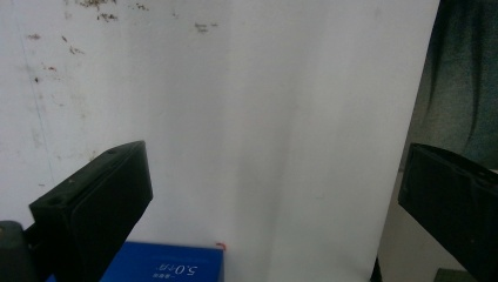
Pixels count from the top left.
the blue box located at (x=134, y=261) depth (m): 0.219
